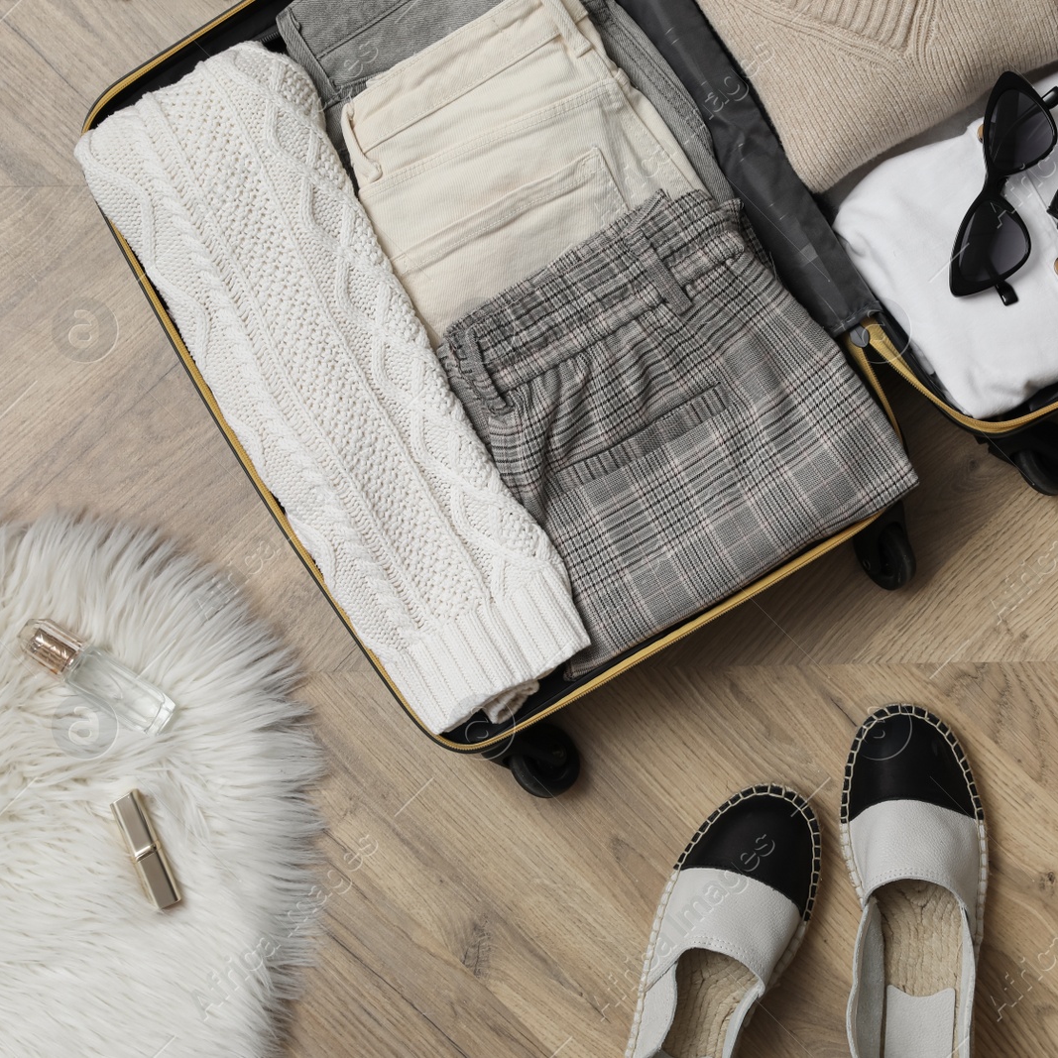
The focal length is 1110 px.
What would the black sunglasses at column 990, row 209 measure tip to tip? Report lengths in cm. It measures roughly 13.6 centimetres.
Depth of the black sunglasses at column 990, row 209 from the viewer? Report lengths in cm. 69.2 centimetres, roughly.
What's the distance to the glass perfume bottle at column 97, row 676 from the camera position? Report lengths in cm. Roughly 82.3 centimetres from the viewpoint.
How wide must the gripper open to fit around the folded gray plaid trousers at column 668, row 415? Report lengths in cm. I'd estimate 24.0 centimetres.
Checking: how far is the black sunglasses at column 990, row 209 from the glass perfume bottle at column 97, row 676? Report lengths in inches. Roughly 28.0 inches.
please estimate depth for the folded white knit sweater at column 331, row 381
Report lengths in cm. The camera is 69.5 centimetres from the folded white knit sweater at column 331, row 381.
